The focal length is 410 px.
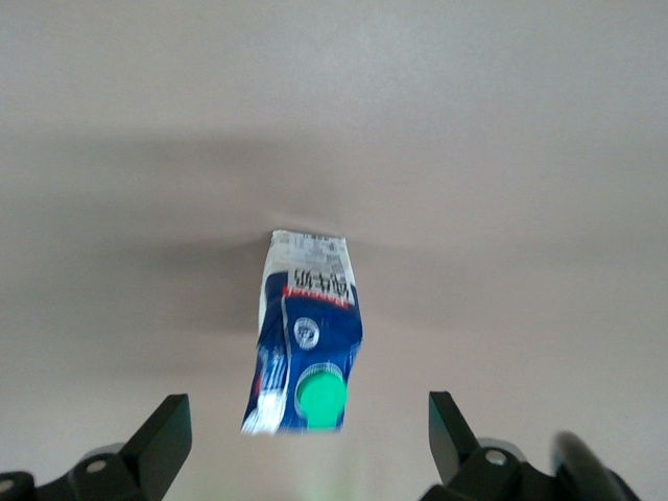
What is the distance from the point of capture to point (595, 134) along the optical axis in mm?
406

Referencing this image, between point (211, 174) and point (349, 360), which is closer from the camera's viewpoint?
point (349, 360)

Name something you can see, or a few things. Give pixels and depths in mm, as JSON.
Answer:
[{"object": "milk", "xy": [306, 334], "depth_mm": 250}]

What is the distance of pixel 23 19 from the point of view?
33.1 cm

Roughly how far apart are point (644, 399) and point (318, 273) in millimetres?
514

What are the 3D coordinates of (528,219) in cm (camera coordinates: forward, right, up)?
(43.3, 20.7, 3.5)

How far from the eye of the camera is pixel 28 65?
0.343 m

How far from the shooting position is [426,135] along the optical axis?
0.393 metres

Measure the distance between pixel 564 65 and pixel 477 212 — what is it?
0.519 ft

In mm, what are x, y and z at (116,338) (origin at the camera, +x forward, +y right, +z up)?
(440, -241, -95)

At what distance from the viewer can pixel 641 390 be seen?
534 mm

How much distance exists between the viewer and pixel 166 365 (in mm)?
458

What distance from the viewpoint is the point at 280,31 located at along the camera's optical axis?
0.350 metres

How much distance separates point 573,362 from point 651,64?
0.343 metres

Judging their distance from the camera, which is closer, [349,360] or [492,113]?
[349,360]

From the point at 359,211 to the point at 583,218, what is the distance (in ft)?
0.814

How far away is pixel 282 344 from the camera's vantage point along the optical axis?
0.793 feet

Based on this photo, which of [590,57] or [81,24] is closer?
[81,24]
